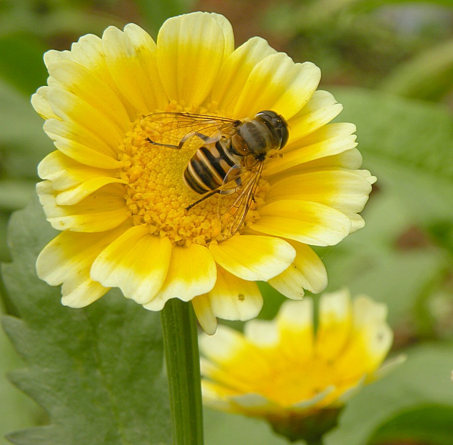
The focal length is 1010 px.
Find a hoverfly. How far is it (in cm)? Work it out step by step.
Position in the image: (225, 157)
Edge pixels: (198, 114), (252, 201)
Size in pixels = sqrt((252 - 198)^2 + (201 - 114)^2) = 102 px
Physical size: about 1.2 cm
Distance from the camera = focal length * physical size / size in pixels = 1010 * 1.2 / 102 = 11.9 cm
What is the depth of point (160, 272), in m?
0.097
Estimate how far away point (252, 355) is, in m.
0.141
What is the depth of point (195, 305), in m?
0.098
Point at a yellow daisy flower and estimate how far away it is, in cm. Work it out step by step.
Position in the image: (154, 156)
Edge pixels: (45, 129), (360, 219)
Size in pixels = sqrt((360 - 45)^2 + (219 - 129)^2) = 328 px
Physical size: about 3.4 cm
Distance from the camera = focal length * physical size / size in pixels = 1010 * 3.4 / 328 = 10.5 cm
